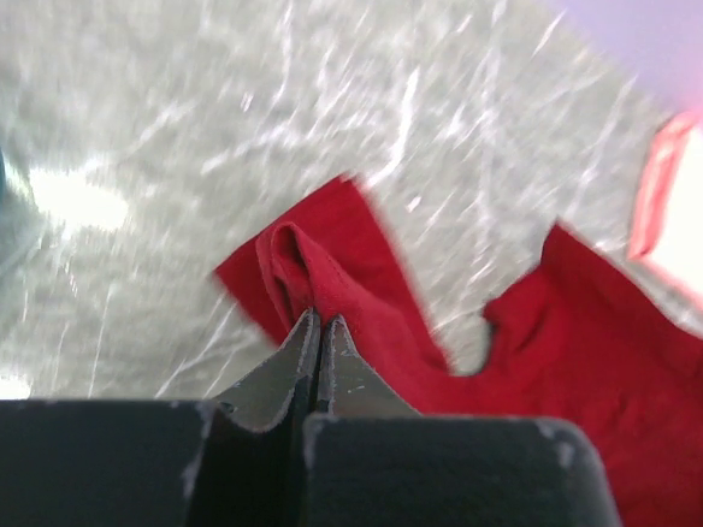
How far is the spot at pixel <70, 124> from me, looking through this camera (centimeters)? 31.2 centimeters
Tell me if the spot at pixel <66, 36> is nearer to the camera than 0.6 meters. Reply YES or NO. YES
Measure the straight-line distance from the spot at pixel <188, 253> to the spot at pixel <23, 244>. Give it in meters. 0.104 meters
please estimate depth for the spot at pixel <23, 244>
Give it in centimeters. 29.9 centimeters
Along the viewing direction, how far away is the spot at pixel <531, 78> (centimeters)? 52.8 centimeters
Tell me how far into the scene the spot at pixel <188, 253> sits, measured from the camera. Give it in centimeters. 34.9 centimeters
